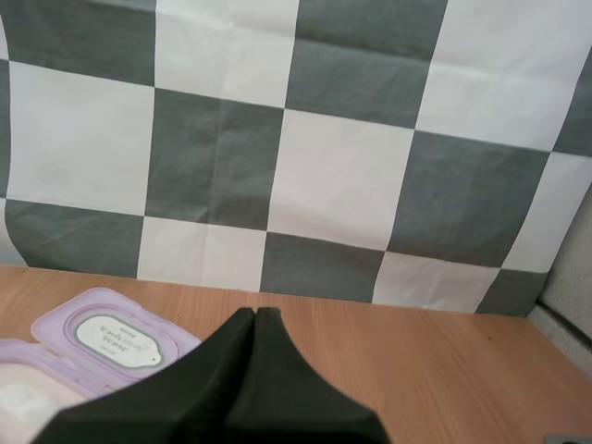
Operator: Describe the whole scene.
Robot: A brown wood-grain surface stands in front of a backdrop patterned with dark and pale squares. At the lower left is a light purple container with its lid open and a label on it. A dark, blurry shape, probably part of the gripper, fills the bottom middle of the view.
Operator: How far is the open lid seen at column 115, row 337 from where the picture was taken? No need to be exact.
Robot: Approximately 26 centimeters.
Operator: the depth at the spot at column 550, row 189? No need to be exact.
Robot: It's 44 centimeters away.
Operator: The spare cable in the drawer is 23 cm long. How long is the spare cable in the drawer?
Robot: The spare cable is 23 cm long.
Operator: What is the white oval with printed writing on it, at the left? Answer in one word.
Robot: Label
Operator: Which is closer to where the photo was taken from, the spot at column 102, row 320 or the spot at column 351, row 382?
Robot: the spot at column 102, row 320
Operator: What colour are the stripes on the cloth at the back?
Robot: It has checks, not stripes; they're dark grey and white.
